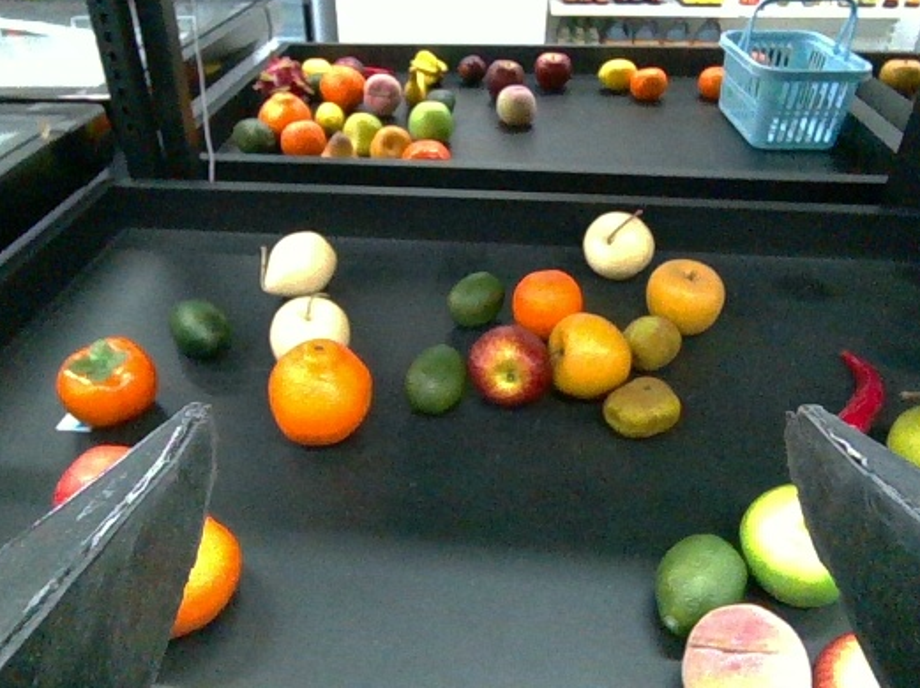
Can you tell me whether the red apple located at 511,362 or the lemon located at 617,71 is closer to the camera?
red apple
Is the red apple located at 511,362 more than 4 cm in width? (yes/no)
Yes.
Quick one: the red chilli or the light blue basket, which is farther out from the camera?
light blue basket
